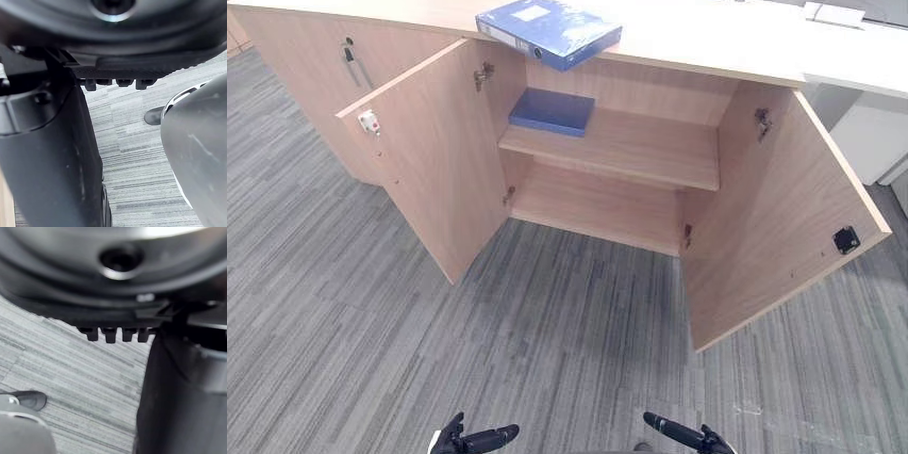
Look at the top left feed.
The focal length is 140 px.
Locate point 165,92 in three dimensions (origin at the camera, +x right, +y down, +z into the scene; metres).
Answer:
(0.209, -0.087, 0.598)

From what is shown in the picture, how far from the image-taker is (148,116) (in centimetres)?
60.0

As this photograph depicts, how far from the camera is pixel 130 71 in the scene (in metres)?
0.073

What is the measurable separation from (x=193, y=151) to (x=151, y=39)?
13.1 centimetres

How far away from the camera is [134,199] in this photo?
1.872 feet

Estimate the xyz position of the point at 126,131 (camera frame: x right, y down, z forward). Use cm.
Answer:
(5.6, 7.9, 61.6)

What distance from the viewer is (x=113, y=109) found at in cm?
64.5

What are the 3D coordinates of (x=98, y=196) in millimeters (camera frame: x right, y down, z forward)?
(-8, 45, 75)

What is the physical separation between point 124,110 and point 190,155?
1.594ft

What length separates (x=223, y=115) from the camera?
0.116 metres

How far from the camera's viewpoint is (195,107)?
14.9 centimetres

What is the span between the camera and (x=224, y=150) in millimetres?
116

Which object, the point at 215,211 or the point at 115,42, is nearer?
the point at 115,42

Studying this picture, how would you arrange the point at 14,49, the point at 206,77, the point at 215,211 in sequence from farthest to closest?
the point at 206,77 > the point at 215,211 > the point at 14,49

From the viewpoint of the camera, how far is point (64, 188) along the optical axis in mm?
59

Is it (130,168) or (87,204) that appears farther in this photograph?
(130,168)

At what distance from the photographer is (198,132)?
0.454ft

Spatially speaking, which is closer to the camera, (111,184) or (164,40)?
(164,40)

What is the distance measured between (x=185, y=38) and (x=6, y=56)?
0.213 feet

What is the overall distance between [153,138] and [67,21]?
583mm

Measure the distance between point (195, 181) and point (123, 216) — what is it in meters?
0.551

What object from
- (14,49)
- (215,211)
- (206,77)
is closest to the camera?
(14,49)

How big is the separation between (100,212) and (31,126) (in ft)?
0.211
